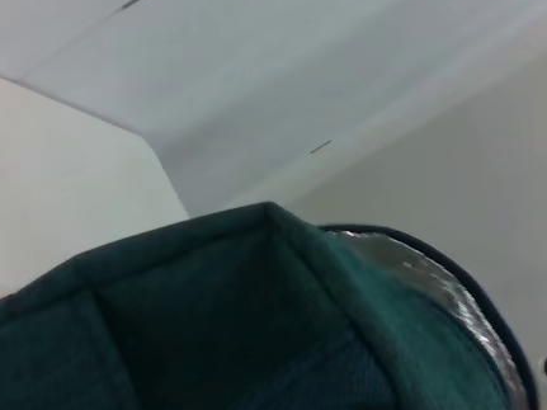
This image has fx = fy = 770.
measured depth of the spot at (409, 74) (cm) ... 107
distance camera to the spot at (29, 196) (cm) ... 52
depth reading for the spot at (239, 1) (cm) ... 63
Euclidean the spot at (418, 140)–the spot at (230, 185) (cm) ... 41
closest between the spot at (230, 185) and the spot at (418, 140) ... spot at (230, 185)
